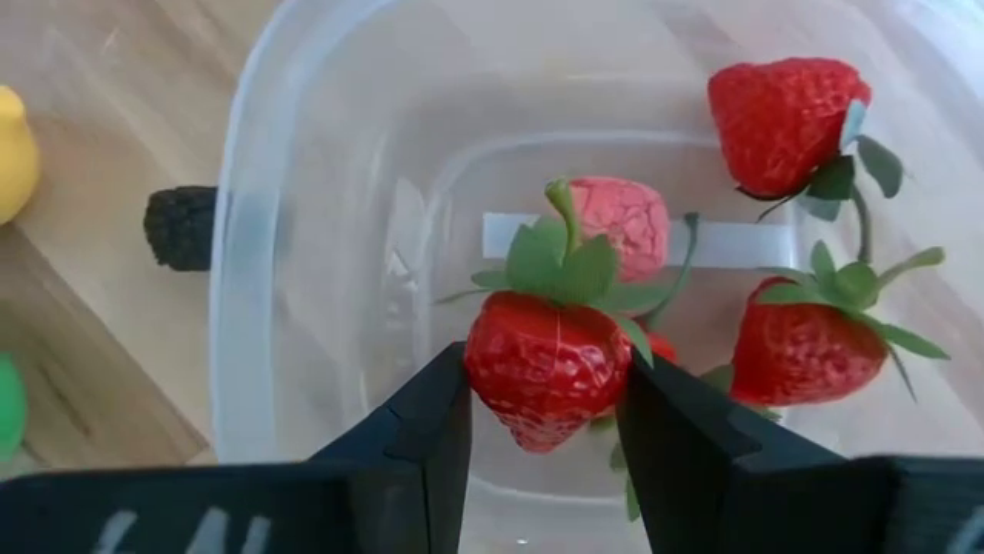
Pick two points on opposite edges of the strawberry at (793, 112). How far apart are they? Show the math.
True size ≈ 2.7 cm
Edge pixels: (779, 60), (811, 173)
Apparent size = √((811 - 779)² + (173 - 60)²) = 117 px
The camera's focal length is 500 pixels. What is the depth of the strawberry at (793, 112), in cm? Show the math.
Distance = focal length · true size / apparent size = 500 · 2.7 / 117 = 11.5 cm
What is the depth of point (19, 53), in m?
0.139
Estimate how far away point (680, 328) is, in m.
0.139
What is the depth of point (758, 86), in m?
0.113
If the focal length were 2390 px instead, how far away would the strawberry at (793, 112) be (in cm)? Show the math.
Distance = focal length · true size / apparent size = 2390 · 2.7 / 117 = 55.2 cm
